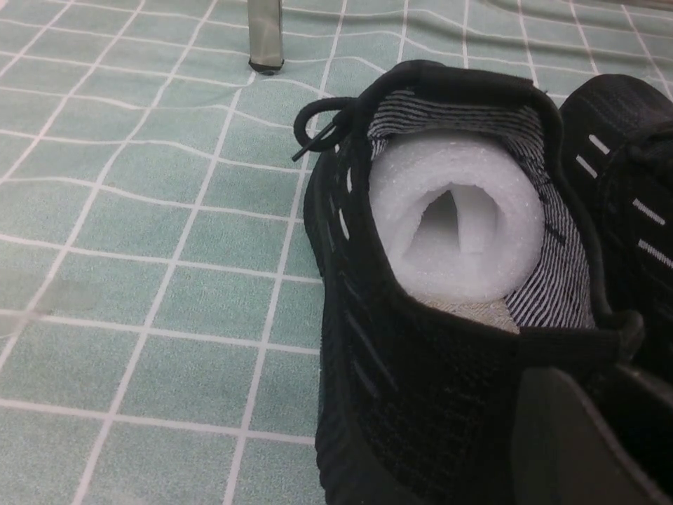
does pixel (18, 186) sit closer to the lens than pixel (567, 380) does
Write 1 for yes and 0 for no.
0
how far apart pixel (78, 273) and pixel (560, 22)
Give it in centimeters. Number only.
41.1
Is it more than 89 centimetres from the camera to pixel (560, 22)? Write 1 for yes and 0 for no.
0
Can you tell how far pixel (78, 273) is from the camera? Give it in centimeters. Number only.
27.8
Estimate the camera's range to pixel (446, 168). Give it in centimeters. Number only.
22.0
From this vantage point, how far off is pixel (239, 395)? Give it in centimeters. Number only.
24.1
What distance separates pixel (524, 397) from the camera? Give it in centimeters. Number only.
11.5
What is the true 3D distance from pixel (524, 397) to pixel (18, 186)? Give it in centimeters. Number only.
28.2
